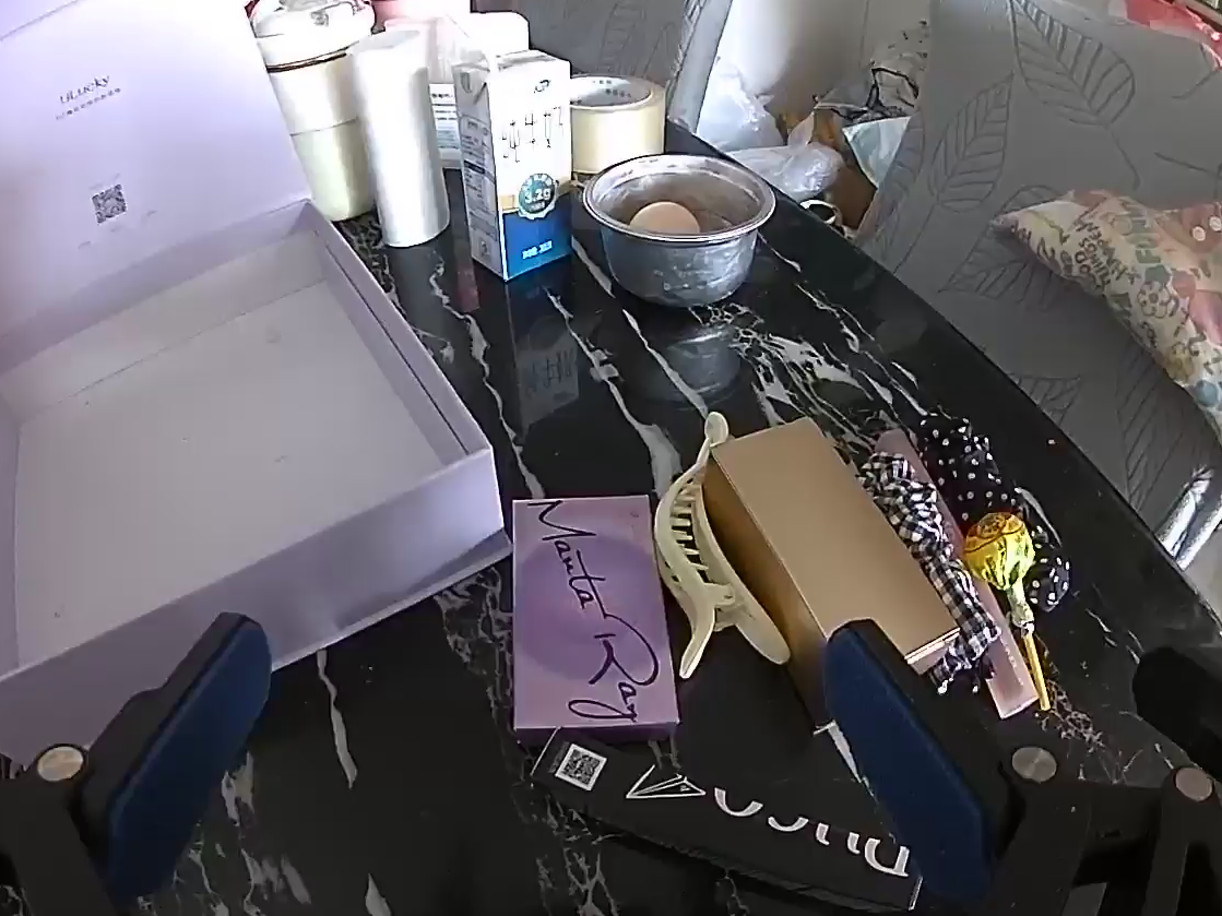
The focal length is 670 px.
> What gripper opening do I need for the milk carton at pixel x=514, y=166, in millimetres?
around 58 mm
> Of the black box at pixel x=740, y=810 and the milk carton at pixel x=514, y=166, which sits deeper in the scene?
the milk carton
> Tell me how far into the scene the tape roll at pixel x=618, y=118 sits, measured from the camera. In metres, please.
around 0.437 m
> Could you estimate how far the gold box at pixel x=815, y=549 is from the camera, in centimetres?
around 19.9 cm
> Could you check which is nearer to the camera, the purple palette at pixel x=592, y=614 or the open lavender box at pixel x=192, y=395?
the purple palette
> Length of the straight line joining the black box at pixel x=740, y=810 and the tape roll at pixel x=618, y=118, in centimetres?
around 42.8 cm
